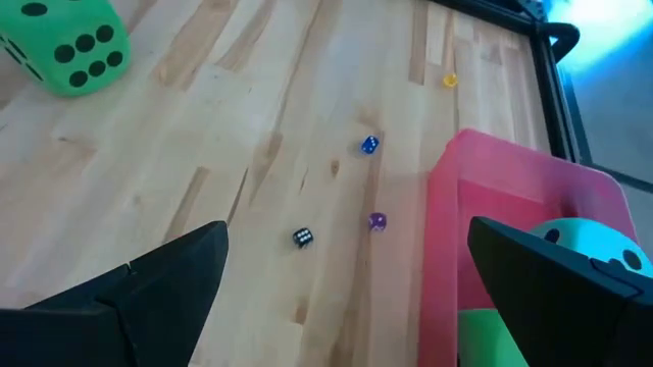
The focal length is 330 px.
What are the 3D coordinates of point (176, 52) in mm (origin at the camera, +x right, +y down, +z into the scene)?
(-166, -146, 370)

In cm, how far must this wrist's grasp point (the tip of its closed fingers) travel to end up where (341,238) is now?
20.4

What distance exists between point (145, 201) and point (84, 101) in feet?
0.408

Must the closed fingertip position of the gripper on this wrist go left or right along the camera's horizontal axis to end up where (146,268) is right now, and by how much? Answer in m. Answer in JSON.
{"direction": "left", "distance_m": 0.049}

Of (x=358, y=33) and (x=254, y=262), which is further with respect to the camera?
(x=358, y=33)

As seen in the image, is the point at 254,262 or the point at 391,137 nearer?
the point at 254,262

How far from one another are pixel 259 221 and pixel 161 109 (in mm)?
153

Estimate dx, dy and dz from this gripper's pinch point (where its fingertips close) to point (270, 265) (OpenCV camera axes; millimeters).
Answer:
(-56, 52, 175)

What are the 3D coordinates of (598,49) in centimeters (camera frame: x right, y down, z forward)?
(199.2, -97.3, 239.5)

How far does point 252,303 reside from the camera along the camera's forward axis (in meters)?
0.267

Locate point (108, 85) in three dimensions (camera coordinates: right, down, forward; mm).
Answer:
(-215, -98, 329)

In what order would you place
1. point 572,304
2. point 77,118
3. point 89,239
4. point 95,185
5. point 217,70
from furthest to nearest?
point 217,70
point 77,118
point 95,185
point 89,239
point 572,304

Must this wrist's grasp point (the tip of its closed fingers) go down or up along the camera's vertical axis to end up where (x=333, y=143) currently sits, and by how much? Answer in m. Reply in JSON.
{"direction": "up", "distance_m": 0.062}

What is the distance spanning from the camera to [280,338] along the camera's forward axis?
0.259m

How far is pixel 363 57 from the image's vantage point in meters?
0.438

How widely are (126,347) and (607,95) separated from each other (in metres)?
2.866

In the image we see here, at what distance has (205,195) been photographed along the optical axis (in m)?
0.300

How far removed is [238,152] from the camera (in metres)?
0.329

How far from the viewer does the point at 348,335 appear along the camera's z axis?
271 mm

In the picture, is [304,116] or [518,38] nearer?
[304,116]

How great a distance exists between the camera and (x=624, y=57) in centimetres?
243.8

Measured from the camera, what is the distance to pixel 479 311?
24.5 cm

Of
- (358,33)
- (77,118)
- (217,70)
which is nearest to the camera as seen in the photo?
(77,118)

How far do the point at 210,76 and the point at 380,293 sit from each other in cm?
28.4

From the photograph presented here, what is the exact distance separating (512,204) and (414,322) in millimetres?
189

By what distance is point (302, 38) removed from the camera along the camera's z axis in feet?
1.404

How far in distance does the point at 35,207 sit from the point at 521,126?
0.536 metres
